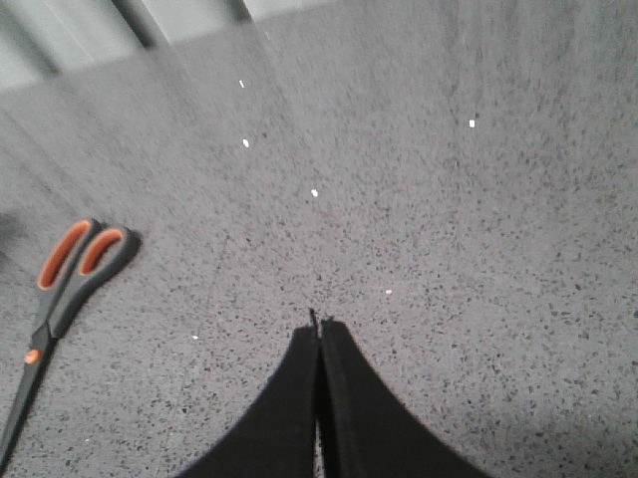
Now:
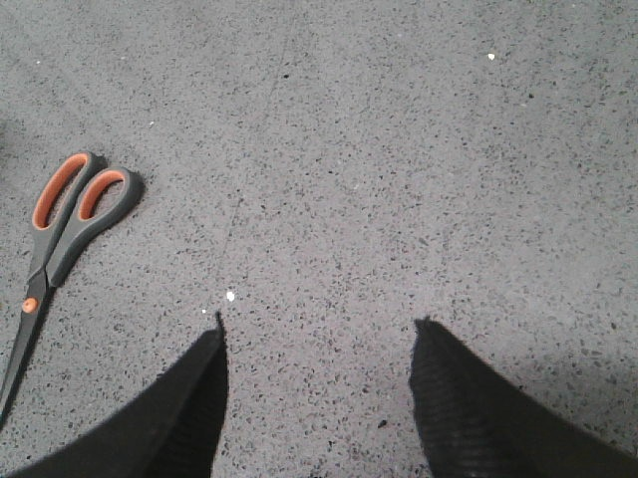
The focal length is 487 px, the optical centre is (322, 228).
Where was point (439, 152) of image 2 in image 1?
[401, 171]
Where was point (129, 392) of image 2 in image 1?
[124, 423]
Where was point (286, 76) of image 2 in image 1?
[264, 134]
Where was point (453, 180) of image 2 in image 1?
[416, 191]
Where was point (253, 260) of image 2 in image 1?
[240, 285]
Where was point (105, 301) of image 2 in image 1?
[103, 343]
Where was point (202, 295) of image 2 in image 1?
[194, 323]
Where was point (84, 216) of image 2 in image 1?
[85, 271]
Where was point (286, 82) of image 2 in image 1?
[264, 138]
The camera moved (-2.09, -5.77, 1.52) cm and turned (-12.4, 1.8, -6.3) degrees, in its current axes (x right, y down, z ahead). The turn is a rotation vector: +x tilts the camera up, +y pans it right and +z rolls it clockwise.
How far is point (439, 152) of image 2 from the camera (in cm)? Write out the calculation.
Same point in image 1: (401, 171)
Lens distortion: small
With the camera's turn undone = (401, 171) rotated by (12.4, -1.8, 6.3) degrees = (401, 69)
Shift in y = 69 - 152 = -83 px
Pixels from centre = 69 - 228 = -159 px
Depth = (focal length * move down - pixels from centre * move ahead) / shift = (487 * (-5.77) - (-159) * 1.52) / (-83) = (-2809.99 - (-241.68)) / (-83) = -2568.31 / (-83) = 30.9 cm
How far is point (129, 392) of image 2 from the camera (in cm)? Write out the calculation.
Same point in image 1: (124, 423)
Lens distortion: small
With the camera's turn undone = (124, 423) rotated by (12.4, -1.8, 6.3) degrees = (104, 289)
Shift in y = 289 - 392 = -103 px
Pixels from centre = 289 - 228 = 61 px
Depth = (focal length * move down - pixels from centre * move ahead) / shift = (487 * (-5.77) - 61 * 1.52) / (-103) = (-2809.99 - 92.72) / (-103) = -2902.71 / (-103) = 28.2 cm
